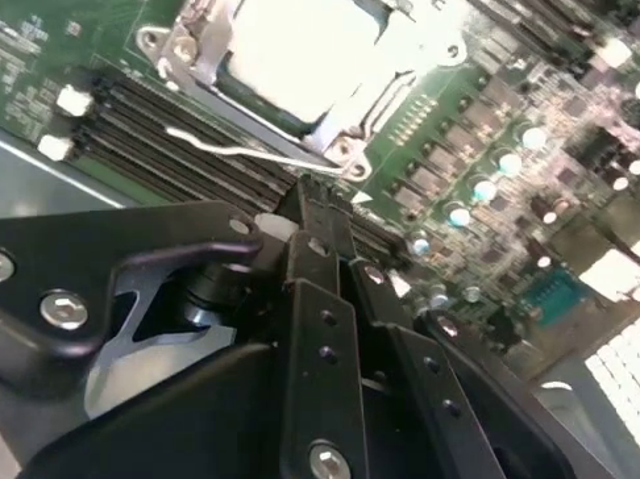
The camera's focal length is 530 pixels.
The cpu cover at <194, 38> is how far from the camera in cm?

17.9

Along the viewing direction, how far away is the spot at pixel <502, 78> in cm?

19.9

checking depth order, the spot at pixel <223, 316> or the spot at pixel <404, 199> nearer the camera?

spot at pixel <223, 316>

